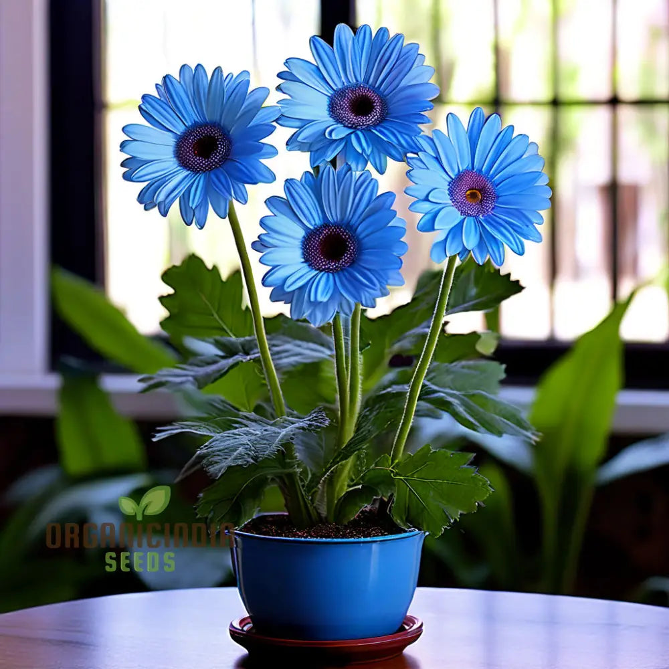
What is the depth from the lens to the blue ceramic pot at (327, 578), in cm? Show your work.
Edge pixels: (237, 584), (417, 585)
Physical size across the line of sight ~ 11.0 cm
Apparent size = sqrt((417 - 237)**2 + (585 - 584)**2) = 180 px
Focal length ~ 2260 px
Depth = focal length * physical size / apparent size = 2260 * 11.0 / 180 = 138.1 cm
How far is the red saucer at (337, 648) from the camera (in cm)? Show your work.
Edge pixels: (229, 633), (422, 632)
Physical size across the line of sight ~ 11.9 cm
Apparent size = sqrt((422 - 229)**2 + (633 - 632)**2) = 193 px
Depth = focal length * physical size / apparent size = 2260 * 11.9 / 193 = 139.3 cm
